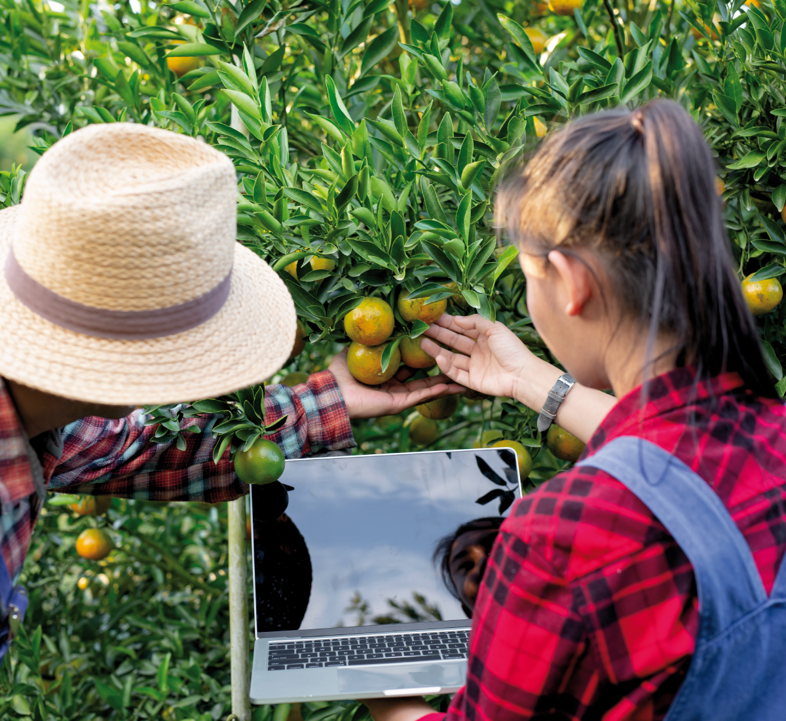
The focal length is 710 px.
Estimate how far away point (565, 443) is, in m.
1.387
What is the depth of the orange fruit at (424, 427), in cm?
173.9
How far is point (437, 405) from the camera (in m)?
1.521
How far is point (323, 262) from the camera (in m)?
1.263
